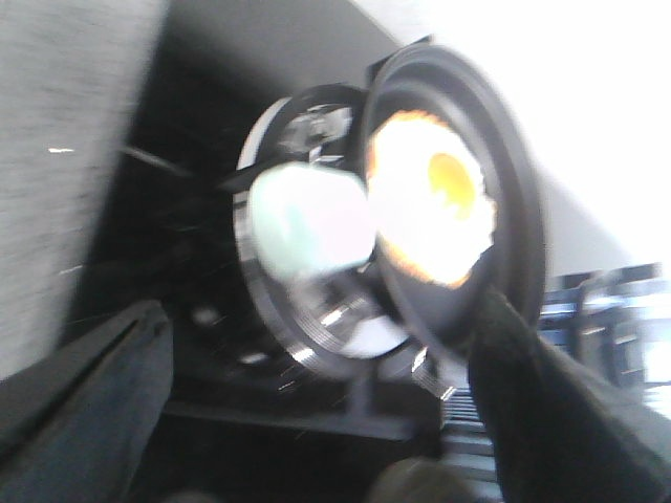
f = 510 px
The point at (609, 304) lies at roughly 58.6 cm from the camera.
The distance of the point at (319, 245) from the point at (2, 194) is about 13.2 cm.
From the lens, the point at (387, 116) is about 25.6 cm away.
